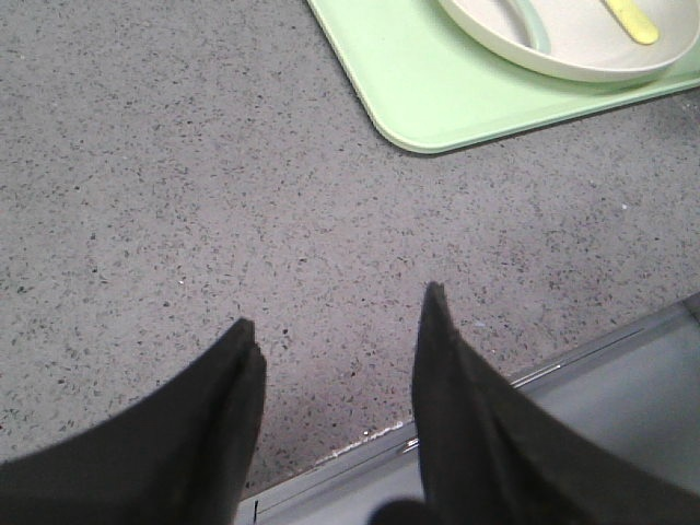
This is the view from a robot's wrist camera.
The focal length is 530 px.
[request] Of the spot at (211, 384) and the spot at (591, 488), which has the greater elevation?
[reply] the spot at (591, 488)
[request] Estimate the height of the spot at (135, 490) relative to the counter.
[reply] 189 mm
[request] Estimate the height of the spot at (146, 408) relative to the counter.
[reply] 172 mm
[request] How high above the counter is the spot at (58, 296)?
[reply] 0 mm
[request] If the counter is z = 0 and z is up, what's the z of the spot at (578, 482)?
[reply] 192 mm
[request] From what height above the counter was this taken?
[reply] 259 mm
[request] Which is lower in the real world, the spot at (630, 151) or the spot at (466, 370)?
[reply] the spot at (630, 151)
